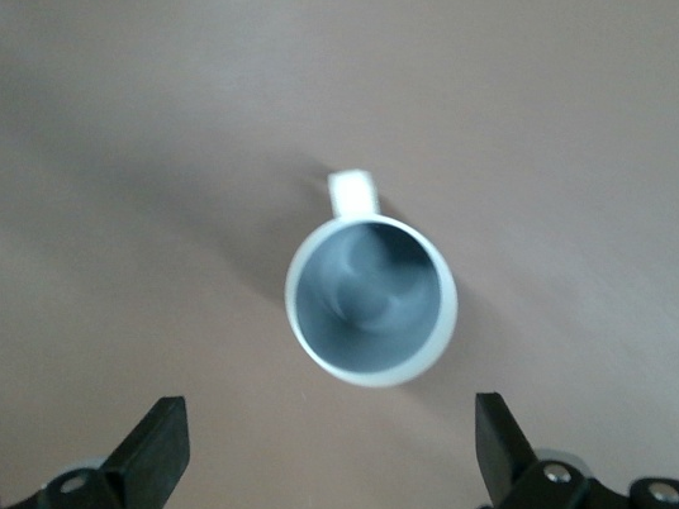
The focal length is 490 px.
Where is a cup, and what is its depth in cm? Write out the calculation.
Location: (371, 298)
Edges: (300, 343), (421, 234)
Apparent span = √((421 − 300)² + (343 − 234)²) = 163 px
Real span ≈ 10.4 cm
Depth = focal length × real span ÷ apparent span = 490 × 10.4 ÷ 163 = 31.3 cm
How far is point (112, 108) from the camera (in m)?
0.353
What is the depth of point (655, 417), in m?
0.321
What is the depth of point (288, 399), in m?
0.340
